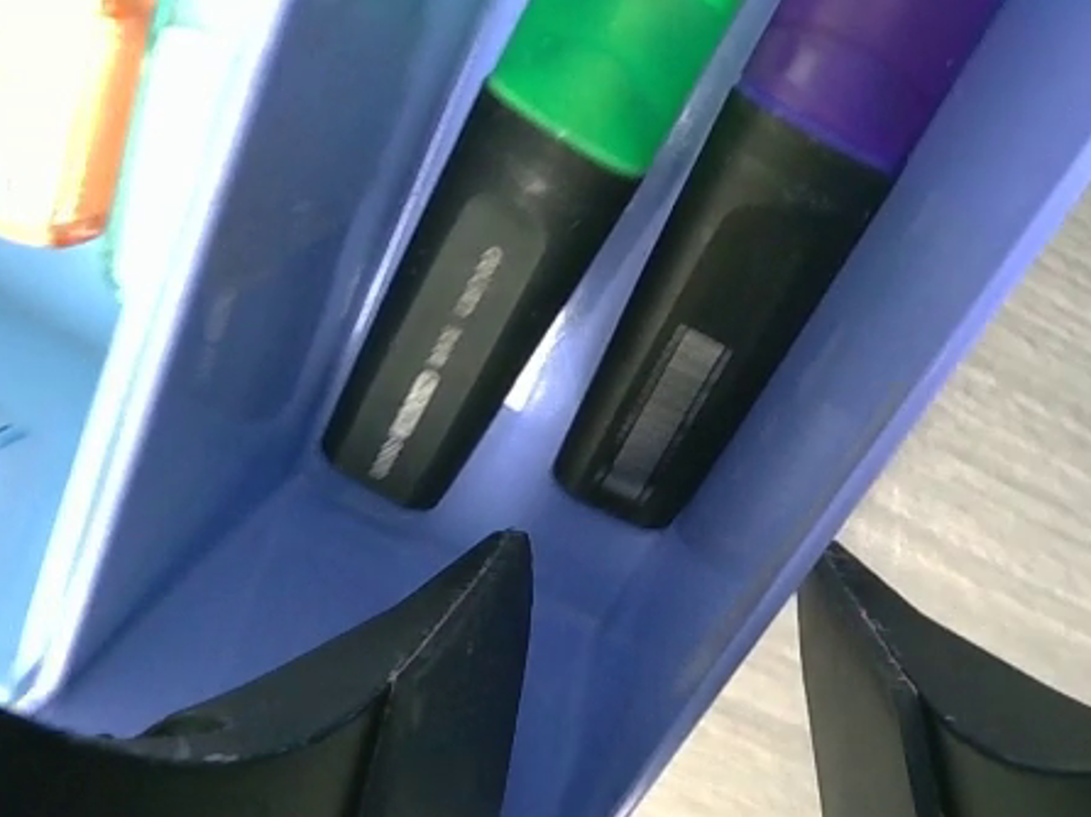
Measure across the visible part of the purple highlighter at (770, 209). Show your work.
True size ≈ 2.6 cm
Endpoints: (693, 168), (851, 252)
Size in pixels = √((851 - 693)² + (252 - 168)²) = 179 px
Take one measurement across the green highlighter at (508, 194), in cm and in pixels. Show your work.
True size ≈ 2.5 cm
Endpoints: (448, 163), (600, 242)
Size in pixels = √((600 - 448)² + (242 - 163)²) = 171 px
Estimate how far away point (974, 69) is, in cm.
12.9
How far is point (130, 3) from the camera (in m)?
0.14
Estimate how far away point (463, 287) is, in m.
0.14
